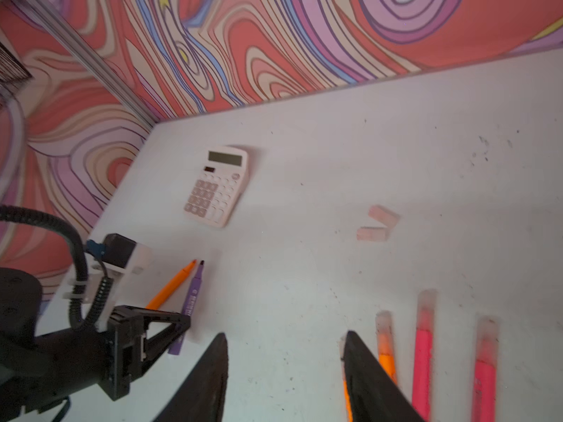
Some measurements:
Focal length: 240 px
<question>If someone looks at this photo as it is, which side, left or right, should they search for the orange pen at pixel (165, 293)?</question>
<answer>left</answer>
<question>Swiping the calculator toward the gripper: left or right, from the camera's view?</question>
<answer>right</answer>
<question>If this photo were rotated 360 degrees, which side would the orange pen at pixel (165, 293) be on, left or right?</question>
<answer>left</answer>
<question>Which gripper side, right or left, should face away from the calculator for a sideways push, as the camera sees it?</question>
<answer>right</answer>
